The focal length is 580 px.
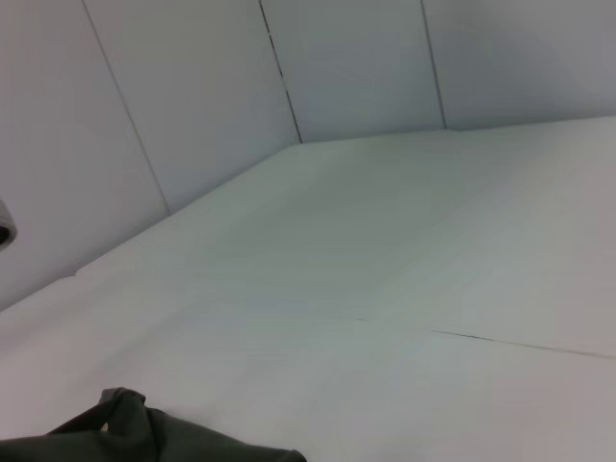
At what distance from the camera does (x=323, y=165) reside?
43.66 inches

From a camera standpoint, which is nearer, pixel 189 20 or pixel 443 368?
pixel 443 368

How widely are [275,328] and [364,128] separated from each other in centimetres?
70.5

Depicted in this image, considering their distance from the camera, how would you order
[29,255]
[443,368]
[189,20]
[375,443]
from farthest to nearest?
1. [189,20]
2. [29,255]
3. [443,368]
4. [375,443]

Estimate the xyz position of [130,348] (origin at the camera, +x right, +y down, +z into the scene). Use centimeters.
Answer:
(-19.9, 12.6, 63.8)

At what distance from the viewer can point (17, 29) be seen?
0.887m

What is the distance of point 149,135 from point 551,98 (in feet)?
2.269

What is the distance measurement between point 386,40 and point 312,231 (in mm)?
457

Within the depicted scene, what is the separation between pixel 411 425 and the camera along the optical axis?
0.408 metres

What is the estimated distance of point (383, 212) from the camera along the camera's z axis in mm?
796

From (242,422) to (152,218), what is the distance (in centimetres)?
68.6

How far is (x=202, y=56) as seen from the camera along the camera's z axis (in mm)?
1134

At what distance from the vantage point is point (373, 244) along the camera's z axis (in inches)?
27.87

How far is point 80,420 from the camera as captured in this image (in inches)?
20.15

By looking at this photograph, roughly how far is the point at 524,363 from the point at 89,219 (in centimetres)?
78.4

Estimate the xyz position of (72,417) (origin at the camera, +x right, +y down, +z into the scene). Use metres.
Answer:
(-0.222, 0.170, 0.543)

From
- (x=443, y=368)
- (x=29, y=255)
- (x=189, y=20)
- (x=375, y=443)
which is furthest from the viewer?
(x=189, y=20)

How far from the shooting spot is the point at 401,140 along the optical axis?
1110 millimetres

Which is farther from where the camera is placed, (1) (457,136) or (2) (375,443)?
(1) (457,136)

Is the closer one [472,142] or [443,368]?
[443,368]

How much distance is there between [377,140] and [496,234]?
0.559 metres

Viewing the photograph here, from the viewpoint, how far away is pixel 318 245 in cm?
75.5

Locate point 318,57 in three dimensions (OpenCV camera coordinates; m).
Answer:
(0.010, -0.357, 1.189)
